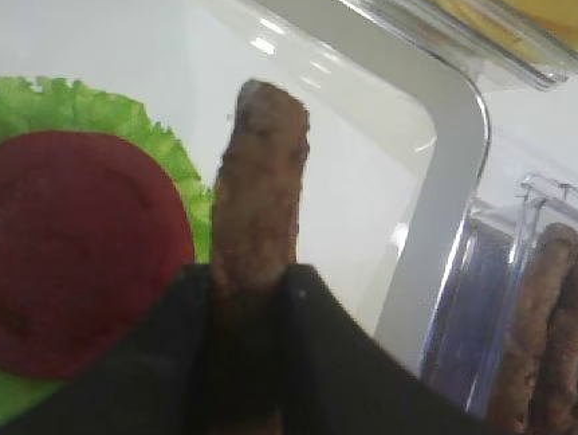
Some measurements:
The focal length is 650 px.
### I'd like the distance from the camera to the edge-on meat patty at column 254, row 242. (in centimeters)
About 11.2 centimeters.

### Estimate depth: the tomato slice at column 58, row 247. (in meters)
About 0.204 meters from the camera.

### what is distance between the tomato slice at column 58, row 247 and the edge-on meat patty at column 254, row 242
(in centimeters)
Roughly 11.4 centimeters.

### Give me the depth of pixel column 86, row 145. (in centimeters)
Depth: 21.2 centimeters.

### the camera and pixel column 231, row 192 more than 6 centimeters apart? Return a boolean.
true

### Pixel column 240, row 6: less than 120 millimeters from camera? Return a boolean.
false

